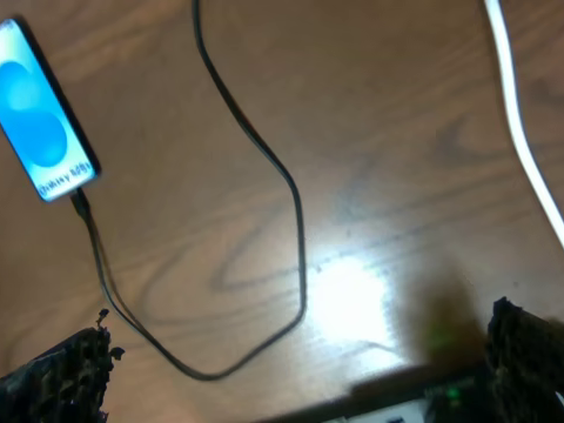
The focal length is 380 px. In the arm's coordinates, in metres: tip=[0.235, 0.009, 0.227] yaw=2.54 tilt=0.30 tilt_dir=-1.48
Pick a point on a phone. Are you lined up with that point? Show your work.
Phone: pixel (22, 93)
Going straight down, the gripper lands at: (339, 197)
Error right in the picture ≈ -0.291 m
Error up in the picture ≈ 0.089 m
Picture right, in the arm's axes = (cos(yaw), sin(yaw)) = (cos(2.54), sin(2.54)) = (-0.824, 0.566)
Picture up, in the arm's axes = (-sin(yaw), cos(yaw)) = (-0.566, -0.824)
Move = error right × picture right + error up × picture up = -0.291 × (-0.824, 0.566) + 0.089 × (-0.566, -0.824) = (0.189, -0.238) m
New position = tip + move = (0.235, 0.009) + (0.189, -0.238) = (0.424, -0.229) m
Length of the move = √(0.189² + (-0.238)²) = 0.304 m
Lined up (within 0.02 m)? 0.304 ≥ 0.02, so no
